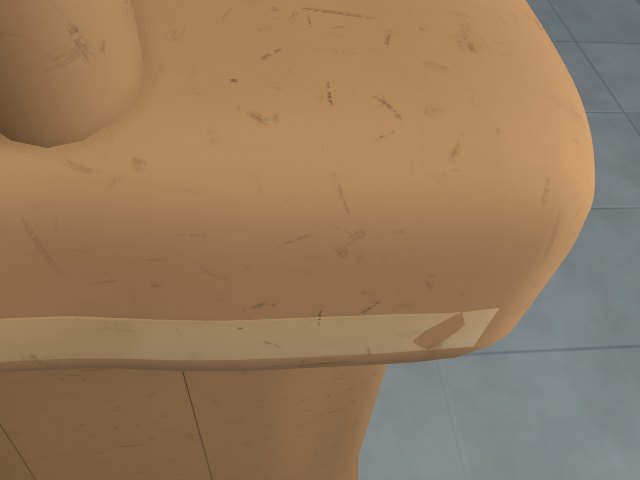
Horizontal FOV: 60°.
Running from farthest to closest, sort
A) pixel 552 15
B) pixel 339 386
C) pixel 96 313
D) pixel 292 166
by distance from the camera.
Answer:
pixel 552 15 → pixel 339 386 → pixel 96 313 → pixel 292 166

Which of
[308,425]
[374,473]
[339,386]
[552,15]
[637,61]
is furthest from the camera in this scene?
[552,15]

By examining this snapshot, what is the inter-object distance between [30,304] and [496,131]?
6.72 inches

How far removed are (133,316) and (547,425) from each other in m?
1.057

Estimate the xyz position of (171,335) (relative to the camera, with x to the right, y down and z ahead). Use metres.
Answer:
(-0.058, 0.037, 0.215)

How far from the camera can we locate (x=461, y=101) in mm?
183

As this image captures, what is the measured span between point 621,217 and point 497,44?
1.431m

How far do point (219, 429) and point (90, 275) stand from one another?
0.309 meters

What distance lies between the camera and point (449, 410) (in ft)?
3.514

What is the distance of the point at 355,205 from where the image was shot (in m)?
0.173

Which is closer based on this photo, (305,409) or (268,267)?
(268,267)

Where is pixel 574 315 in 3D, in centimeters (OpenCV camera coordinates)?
(57.0, 16.9, 123.8)

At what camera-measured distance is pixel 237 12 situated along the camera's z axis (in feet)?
0.657

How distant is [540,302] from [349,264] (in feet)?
3.864

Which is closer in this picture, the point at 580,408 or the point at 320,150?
the point at 320,150

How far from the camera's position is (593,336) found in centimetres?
120.8

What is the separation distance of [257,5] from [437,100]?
0.254ft

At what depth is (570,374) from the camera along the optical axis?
114.4cm

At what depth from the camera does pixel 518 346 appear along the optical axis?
1.175 meters

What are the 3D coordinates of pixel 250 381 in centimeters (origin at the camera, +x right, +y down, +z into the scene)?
(-5.0, 10.3, 40.2)

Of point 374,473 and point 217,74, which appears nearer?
point 217,74

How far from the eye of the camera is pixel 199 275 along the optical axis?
0.609ft

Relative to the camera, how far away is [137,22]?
0.625 feet
